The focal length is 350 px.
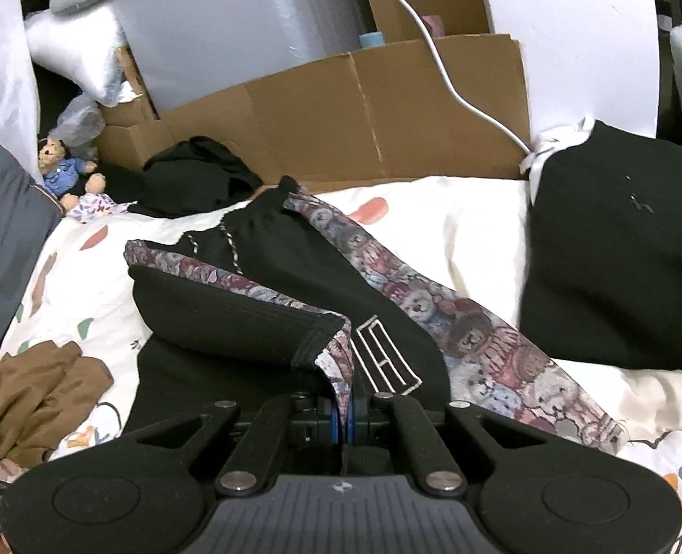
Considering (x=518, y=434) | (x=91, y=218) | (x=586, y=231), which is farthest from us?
(x=91, y=218)

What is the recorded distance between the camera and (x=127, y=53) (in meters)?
0.604

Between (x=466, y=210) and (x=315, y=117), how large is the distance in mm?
305

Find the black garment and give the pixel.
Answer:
(272,316)

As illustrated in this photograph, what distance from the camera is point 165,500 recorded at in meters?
0.044

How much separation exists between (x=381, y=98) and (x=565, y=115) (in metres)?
0.264

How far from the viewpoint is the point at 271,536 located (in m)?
0.041

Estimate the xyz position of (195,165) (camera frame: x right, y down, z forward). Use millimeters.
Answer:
(-288, -225, 632)

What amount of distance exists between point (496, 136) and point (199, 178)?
20.80 inches

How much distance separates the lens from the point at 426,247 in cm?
37.2

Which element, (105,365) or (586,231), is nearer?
(586,231)

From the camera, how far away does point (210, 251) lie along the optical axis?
0.453 meters

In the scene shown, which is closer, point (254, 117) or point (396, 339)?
point (396, 339)

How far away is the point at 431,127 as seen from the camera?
0.463 m

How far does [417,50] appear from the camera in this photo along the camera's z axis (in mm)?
387

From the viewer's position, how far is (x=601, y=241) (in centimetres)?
23.8

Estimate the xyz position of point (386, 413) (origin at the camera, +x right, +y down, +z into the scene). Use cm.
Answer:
(1.3, 3.9, 9.5)

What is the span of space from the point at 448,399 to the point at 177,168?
2.116 feet

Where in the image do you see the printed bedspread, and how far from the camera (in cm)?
[465, 222], 37.4 cm
